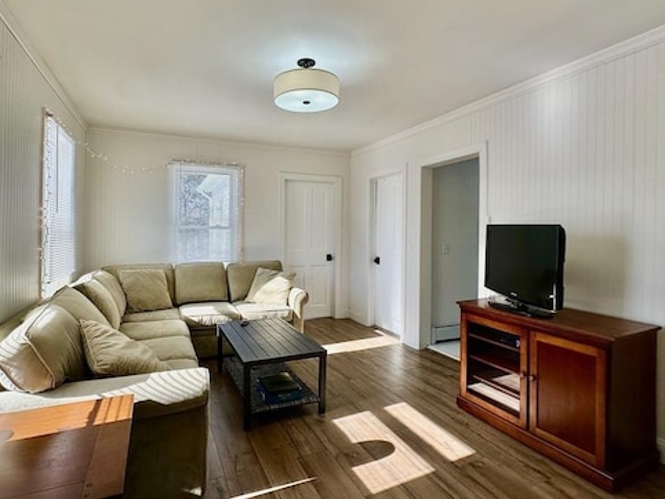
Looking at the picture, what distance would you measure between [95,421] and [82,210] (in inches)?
132

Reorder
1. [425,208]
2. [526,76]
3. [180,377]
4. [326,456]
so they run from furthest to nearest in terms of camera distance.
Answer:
[425,208] → [526,76] → [326,456] → [180,377]

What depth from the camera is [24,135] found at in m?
2.18

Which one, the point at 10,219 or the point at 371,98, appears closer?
the point at 10,219

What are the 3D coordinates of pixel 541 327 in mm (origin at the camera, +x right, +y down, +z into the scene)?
(1257, 466, 2409)

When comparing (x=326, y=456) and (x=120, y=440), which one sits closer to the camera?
(x=120, y=440)

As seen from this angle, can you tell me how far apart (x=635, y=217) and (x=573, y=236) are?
1.25 ft

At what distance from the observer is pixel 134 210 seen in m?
4.36

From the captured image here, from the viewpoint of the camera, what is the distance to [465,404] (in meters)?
2.95

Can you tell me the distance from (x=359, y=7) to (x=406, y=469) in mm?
2569

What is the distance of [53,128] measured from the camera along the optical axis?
2757 millimetres

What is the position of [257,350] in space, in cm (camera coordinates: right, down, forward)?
(-56, 73, 271)

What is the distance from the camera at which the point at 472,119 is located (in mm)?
3567

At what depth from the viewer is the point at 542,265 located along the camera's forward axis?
2.56 meters

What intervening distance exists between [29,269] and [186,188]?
2.47 meters

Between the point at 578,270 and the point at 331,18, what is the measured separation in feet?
7.74

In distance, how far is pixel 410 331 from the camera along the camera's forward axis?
4461mm

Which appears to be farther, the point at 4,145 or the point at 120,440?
the point at 4,145

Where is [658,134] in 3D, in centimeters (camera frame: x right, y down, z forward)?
(194, -70, 237)

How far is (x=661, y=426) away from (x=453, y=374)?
1.50 metres

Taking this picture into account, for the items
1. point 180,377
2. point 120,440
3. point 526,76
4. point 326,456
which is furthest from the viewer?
point 526,76

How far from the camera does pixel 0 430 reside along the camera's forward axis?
4.22ft

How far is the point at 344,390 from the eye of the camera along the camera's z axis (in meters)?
3.19
